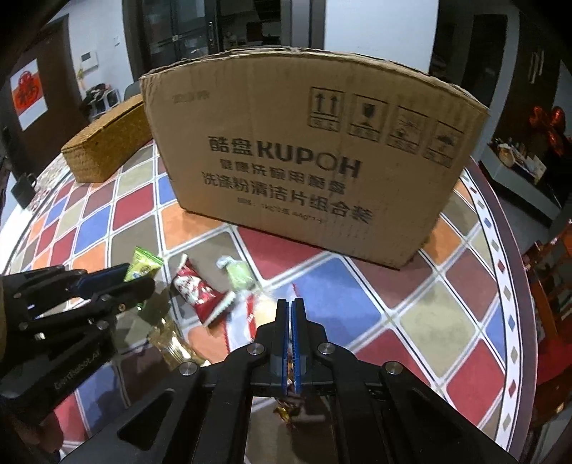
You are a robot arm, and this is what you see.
Which has the lower depth value, pixel (424,182) or the gold wrapper at (172,343)?
Pixel (424,182).
Give me the depth of pixel (162,152). Round it. Spell it out.
Sixteen centimetres.
In this photo, does pixel (400,114) lie less than 20 centimetres from the point the shot was taken from?
Yes.
I want to know how far pixel (244,213) is from the camera. Round it. Spell it out.
Nineteen centimetres.
Let me know the depth of pixel (142,201). Round it. Spell it out.
Twenty-four centimetres.
